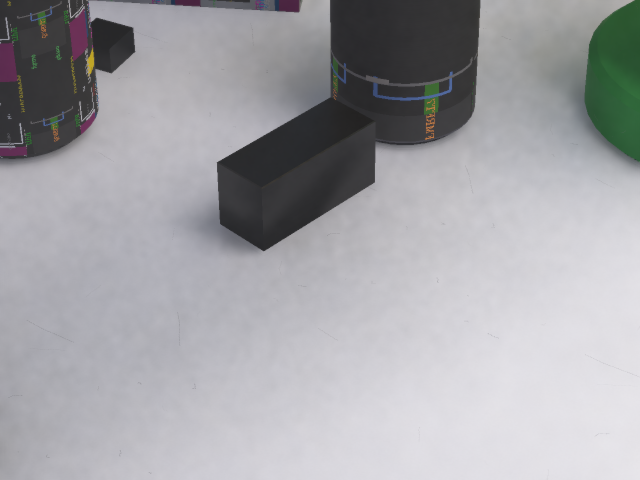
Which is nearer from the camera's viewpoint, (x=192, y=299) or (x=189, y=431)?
(x=189, y=431)

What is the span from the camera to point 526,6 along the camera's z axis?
1.03m

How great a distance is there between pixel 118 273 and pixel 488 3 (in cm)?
30.1

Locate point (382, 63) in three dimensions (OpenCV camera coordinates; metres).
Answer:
(0.030, -0.085, 0.892)

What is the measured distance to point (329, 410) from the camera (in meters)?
0.77

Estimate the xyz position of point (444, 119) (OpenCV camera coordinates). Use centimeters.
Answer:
(6.2, -6.0, 91.6)

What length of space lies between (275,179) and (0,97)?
14.8 cm

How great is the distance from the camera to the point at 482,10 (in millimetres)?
1025

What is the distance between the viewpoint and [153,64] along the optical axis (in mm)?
985

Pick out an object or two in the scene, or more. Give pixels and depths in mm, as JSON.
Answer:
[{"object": "block", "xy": [111, 44], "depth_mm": 972}]

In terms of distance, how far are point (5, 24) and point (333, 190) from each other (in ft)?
0.57

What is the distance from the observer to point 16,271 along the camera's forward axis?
848mm

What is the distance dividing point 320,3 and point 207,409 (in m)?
0.33

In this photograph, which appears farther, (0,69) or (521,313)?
(0,69)

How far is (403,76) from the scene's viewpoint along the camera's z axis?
2.933 ft

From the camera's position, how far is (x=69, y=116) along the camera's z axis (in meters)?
0.91

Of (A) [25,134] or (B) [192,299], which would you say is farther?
(A) [25,134]

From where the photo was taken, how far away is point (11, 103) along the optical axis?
0.89 meters
